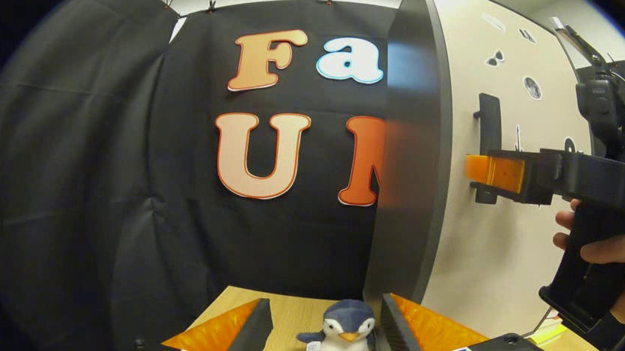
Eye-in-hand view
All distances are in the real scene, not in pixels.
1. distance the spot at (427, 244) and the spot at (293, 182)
around 56.1cm
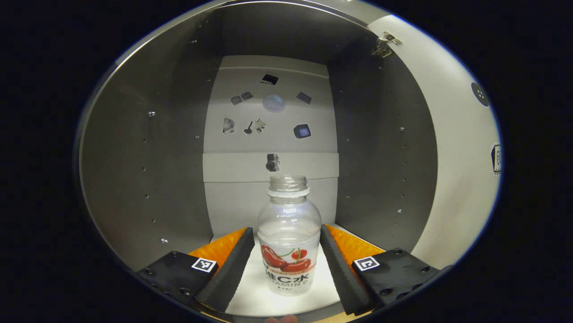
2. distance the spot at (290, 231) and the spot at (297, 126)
around 33.1cm
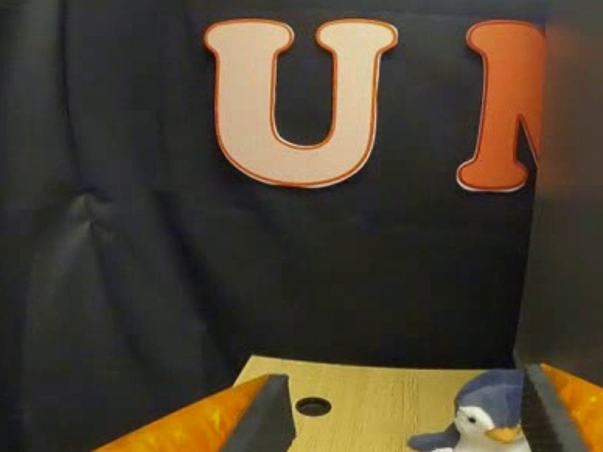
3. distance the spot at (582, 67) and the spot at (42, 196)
around 88.4cm
